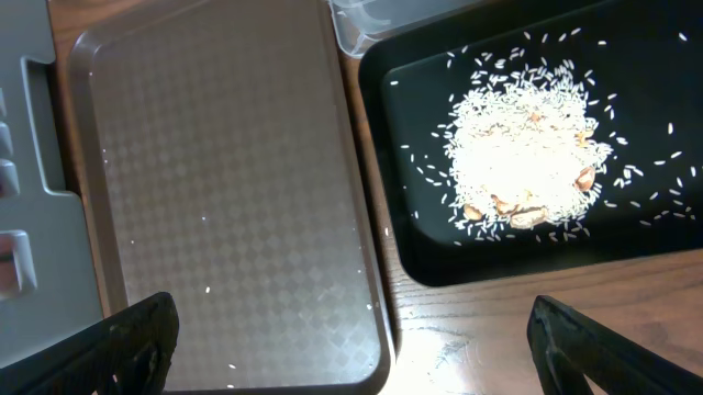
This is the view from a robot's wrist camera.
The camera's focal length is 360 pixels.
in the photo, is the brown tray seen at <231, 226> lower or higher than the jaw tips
The brown tray seen at <231, 226> is higher in the photo.
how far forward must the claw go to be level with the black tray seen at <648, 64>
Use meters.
0.194m along the approach axis.
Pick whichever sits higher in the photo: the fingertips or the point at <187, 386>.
The fingertips are higher in the photo.
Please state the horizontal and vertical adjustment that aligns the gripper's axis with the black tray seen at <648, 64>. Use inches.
Shift 8.3in right and 2.1in up.
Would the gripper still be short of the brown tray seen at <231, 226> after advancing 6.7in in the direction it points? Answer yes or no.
yes
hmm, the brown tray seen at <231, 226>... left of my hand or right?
Left.
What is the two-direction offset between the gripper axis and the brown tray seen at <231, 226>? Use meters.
Shift 0.115m left and 0.100m down.
